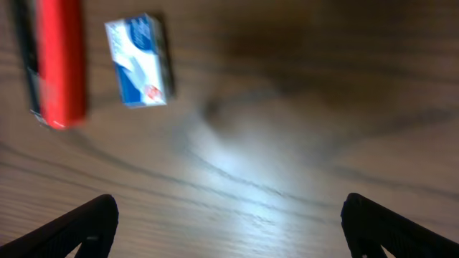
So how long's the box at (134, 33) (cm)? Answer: Around 5.3 cm.
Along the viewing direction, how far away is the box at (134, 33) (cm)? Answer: Around 13.9 cm.
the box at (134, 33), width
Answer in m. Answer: Around 0.032 m.
